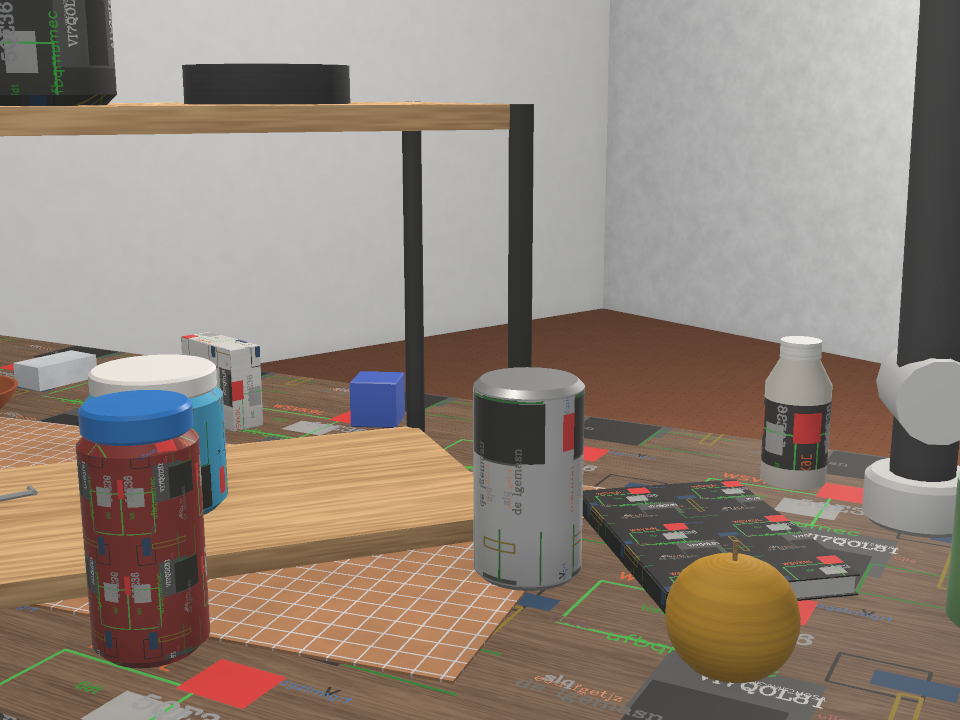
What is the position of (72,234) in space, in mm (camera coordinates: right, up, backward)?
(-1219, 375, -3474)

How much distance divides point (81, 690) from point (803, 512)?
1.618ft

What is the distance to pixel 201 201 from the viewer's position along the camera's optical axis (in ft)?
12.190

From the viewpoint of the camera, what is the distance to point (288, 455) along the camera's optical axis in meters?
0.893

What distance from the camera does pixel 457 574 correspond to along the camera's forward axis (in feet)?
2.328

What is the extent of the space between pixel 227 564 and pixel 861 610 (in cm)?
37.4

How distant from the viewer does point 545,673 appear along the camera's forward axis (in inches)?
23.32

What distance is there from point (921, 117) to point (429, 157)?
11.771 feet

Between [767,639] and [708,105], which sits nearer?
[767,639]

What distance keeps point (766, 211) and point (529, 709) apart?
3.864 m

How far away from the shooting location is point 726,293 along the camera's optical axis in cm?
441.7

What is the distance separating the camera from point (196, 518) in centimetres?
59.4

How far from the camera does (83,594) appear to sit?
678 millimetres

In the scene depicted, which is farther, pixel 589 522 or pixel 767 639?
pixel 589 522

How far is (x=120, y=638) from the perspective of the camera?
0.585m

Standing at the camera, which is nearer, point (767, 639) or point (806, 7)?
point (767, 639)

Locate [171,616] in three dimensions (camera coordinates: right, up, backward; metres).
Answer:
(-0.156, -0.130, -0.588)
